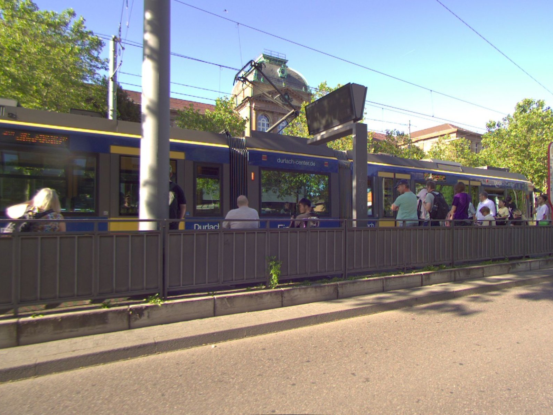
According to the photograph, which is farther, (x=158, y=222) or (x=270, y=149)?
(x=270, y=149)

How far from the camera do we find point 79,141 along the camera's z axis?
707 cm

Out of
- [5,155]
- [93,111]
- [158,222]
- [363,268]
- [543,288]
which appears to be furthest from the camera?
[5,155]

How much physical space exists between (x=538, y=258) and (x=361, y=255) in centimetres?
576

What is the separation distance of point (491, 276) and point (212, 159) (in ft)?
22.1

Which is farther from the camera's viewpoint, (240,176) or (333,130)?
(240,176)

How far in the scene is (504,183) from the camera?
14595 mm

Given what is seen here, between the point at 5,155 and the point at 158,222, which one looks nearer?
the point at 158,222

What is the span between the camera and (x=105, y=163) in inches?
287

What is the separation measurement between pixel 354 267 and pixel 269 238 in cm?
166

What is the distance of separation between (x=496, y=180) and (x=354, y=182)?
11495 mm

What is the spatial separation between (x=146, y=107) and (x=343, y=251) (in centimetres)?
356

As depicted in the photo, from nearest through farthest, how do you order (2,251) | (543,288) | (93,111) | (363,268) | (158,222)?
(2,251) < (158,222) < (363,268) < (543,288) < (93,111)

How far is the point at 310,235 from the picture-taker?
529 centimetres

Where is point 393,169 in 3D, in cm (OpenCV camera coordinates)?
(395, -125, 1136)

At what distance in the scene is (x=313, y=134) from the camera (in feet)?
24.8

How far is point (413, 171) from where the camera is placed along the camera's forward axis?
465 inches

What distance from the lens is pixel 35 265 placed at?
143 inches

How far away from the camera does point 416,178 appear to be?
11859 millimetres

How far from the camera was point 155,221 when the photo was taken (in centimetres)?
424

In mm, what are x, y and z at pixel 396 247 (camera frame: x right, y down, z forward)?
(2219, 709, 6198)

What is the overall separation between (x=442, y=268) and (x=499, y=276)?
1501 mm

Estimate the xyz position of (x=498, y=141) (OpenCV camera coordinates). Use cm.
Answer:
(2293, -657, 3416)
